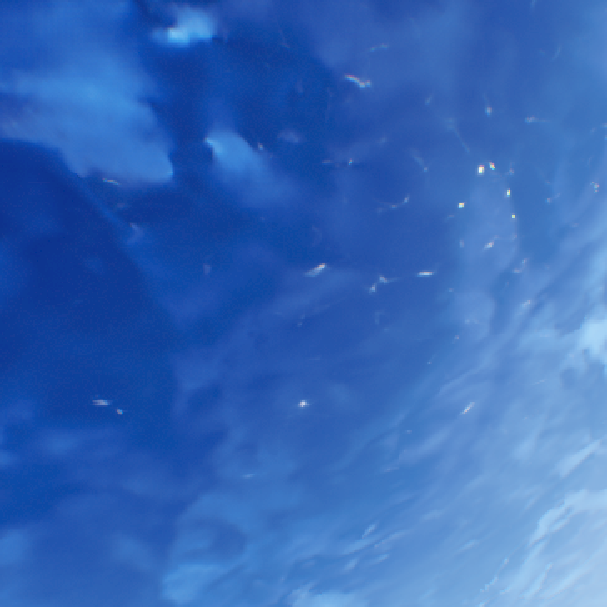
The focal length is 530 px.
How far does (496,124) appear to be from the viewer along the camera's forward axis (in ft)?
29.3

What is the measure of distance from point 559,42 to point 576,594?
93.5ft

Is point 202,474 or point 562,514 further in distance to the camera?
point 562,514

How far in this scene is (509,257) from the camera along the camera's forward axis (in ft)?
34.6

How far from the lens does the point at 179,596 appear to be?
10177mm

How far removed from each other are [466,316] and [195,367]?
5582mm

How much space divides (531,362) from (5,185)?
36.9 ft

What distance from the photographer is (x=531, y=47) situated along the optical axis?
28.3ft

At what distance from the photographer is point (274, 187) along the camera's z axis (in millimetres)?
7530

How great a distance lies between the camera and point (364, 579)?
44.7 feet

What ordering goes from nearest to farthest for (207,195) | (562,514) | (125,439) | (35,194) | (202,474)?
(35,194), (207,195), (125,439), (202,474), (562,514)

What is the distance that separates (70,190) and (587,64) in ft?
27.2

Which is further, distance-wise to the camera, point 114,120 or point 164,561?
point 164,561

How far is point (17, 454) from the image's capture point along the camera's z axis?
731 cm

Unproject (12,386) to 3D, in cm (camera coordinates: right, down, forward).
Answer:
(-365, 110, 691)

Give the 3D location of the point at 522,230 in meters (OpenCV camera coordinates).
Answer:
(4.24, -1.32, 10.37)

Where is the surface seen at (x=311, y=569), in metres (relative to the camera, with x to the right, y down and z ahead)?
(0.18, 6.49, 12.09)

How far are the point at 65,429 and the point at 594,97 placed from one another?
1019 cm

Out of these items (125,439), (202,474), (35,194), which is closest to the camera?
(35,194)

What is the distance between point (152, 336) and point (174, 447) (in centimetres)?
211

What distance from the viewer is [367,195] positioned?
27.3 feet

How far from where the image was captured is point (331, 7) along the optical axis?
6.95 meters

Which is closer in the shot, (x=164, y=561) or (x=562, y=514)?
(x=164, y=561)
